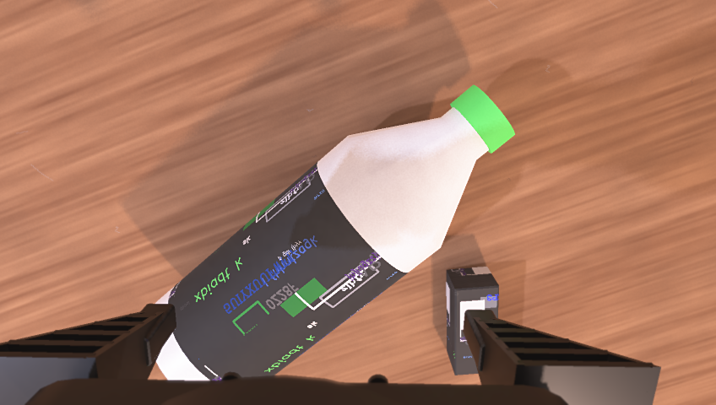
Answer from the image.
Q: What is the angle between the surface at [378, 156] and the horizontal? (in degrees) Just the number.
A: 55
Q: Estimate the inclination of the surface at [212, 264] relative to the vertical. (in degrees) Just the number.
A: 17
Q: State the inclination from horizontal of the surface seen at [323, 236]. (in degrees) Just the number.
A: 23
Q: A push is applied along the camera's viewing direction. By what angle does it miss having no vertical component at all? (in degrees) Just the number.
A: 71
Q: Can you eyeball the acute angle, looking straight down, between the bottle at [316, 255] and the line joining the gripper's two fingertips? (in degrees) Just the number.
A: 42
